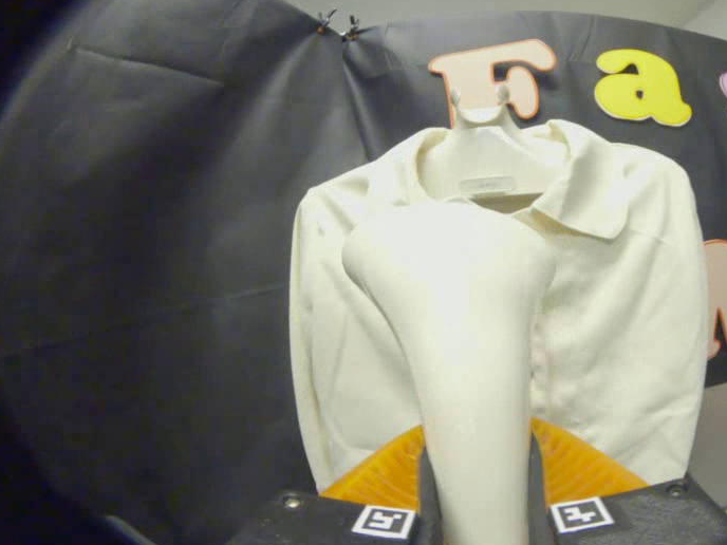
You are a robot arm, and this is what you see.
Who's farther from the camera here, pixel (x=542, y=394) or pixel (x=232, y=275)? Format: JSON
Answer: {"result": "pixel (x=232, y=275)"}
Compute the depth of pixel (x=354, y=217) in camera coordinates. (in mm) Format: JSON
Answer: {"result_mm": 304}
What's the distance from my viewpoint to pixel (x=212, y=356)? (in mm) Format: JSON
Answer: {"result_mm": 471}
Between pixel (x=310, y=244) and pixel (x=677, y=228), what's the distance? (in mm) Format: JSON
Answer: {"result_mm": 339}
